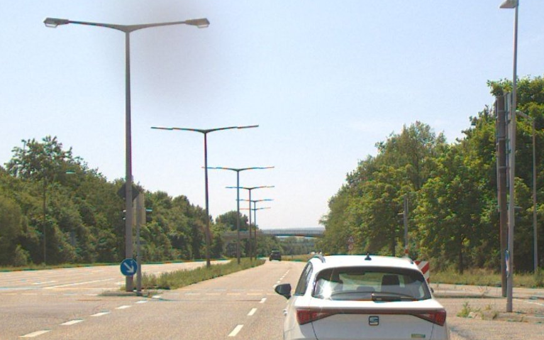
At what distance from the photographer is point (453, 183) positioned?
2289 inches

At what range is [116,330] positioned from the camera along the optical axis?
19320mm

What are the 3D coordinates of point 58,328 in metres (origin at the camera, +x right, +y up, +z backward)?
(-4.13, -2.94, -19.95)

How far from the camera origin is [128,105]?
35.8 m

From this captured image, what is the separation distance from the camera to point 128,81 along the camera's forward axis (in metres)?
35.9

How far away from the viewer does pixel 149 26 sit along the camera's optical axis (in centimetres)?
3612

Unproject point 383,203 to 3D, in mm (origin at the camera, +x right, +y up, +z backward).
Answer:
(7337, -2080, -66546)

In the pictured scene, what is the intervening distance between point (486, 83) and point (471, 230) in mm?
8577

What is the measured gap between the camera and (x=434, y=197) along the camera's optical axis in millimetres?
59098

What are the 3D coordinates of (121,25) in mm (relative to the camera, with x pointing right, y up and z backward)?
(-5169, 4749, -36161)

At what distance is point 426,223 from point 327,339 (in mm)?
50370

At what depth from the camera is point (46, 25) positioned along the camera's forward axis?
3605 centimetres

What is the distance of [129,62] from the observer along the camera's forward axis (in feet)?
118

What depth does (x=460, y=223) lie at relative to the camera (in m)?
58.2

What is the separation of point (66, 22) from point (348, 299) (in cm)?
2816
